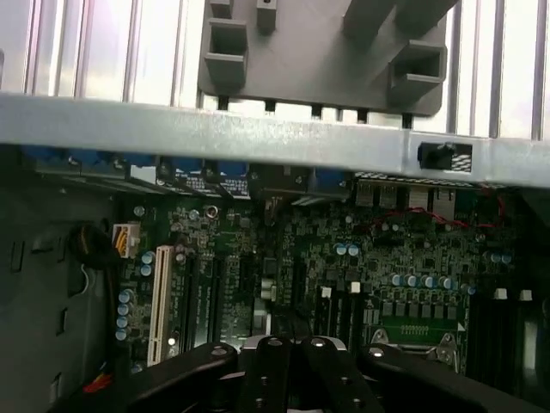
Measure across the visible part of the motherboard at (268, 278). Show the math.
Real span ≈ 30.1 cm
Edge pixels: (121, 277), (505, 282)
Span in the image = √((505 − 121)² + (282 − 277)²) = 384 px
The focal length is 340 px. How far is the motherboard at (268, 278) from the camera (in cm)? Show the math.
Depth = focal length × real span / span in the image = 340 × 30.1 / 384 = 26.7 cm
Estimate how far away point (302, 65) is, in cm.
28.6
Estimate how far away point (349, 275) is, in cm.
26.1
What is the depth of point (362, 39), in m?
0.289
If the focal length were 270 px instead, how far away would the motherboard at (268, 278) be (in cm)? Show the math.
Depth = focal length × real span / span in the image = 270 × 30.1 / 384 = 21.2 cm
